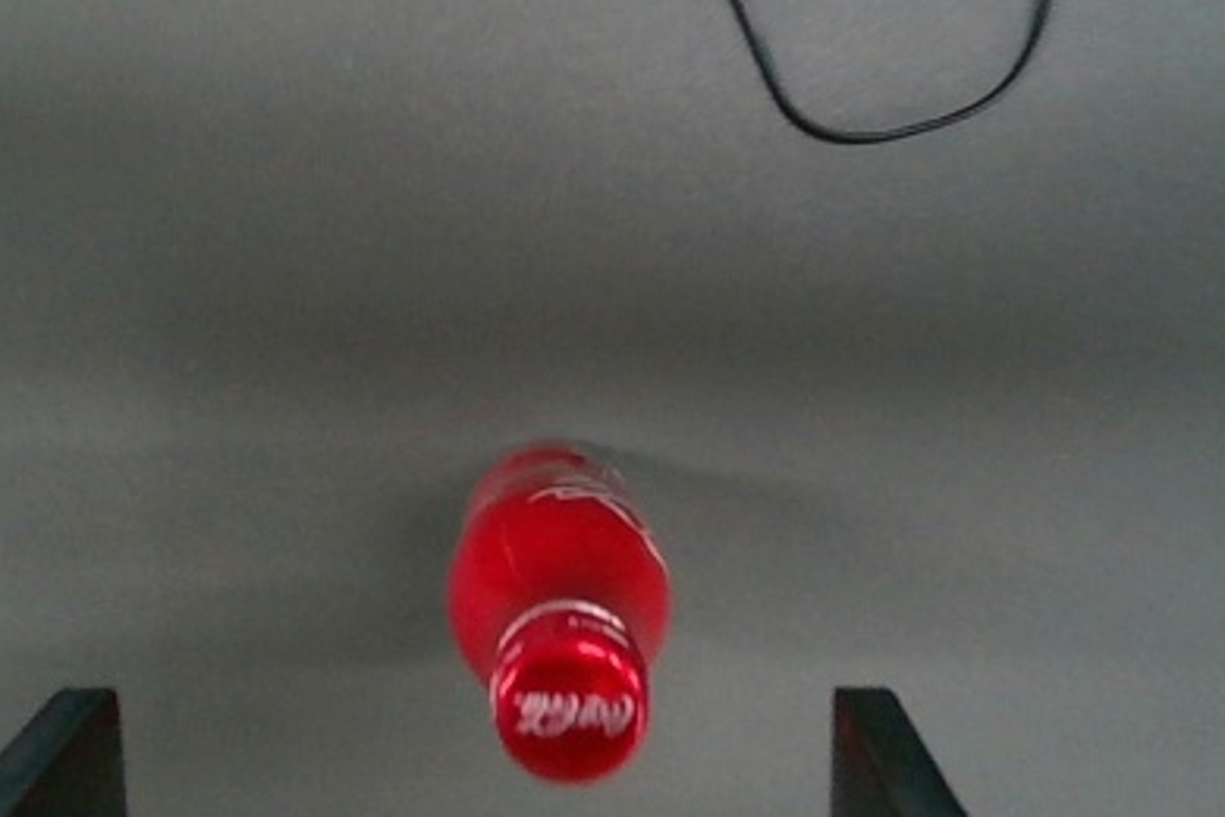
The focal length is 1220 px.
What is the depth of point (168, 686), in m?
0.38
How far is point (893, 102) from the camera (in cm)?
38.9
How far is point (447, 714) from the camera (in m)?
0.38
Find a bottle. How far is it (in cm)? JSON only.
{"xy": [557, 579], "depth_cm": 24.6}
